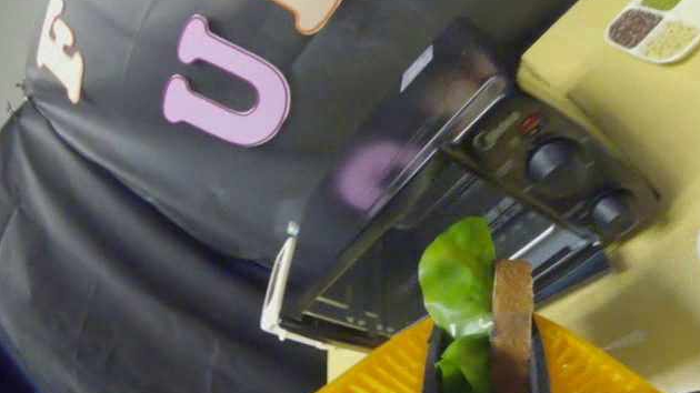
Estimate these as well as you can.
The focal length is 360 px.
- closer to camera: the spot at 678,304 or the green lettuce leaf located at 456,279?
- The green lettuce leaf located at 456,279.
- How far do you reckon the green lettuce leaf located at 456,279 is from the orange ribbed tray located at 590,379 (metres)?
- Roughly 0.064 metres.
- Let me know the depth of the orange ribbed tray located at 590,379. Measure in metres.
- Roughly 0.074 metres.
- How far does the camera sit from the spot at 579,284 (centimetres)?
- Roughly 23.8 centimetres.
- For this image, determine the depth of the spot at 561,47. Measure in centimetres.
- Roughly 43.6 centimetres.
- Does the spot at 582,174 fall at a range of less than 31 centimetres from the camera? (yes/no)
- Yes.
